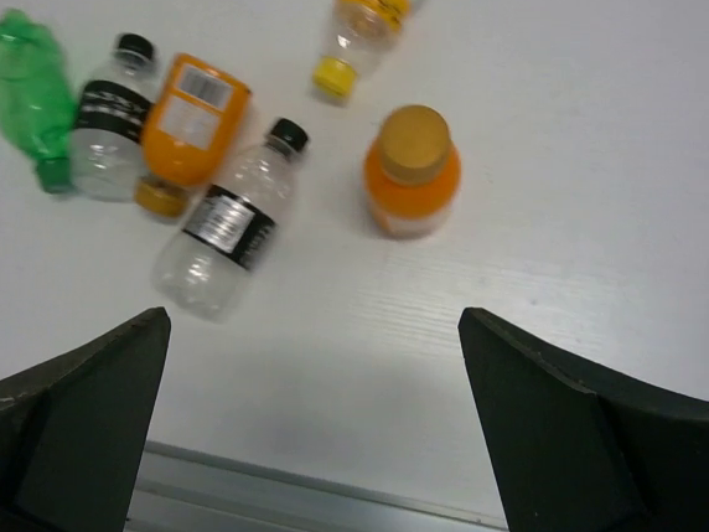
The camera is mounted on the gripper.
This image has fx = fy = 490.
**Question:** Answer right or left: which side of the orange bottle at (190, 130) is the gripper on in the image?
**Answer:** right

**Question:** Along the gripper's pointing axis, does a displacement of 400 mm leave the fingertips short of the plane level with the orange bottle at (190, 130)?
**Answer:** no

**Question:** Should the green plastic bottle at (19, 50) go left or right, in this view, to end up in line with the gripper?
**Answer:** right

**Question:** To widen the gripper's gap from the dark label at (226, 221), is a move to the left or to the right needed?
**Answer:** right

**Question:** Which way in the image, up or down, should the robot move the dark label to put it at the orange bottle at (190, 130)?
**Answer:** up

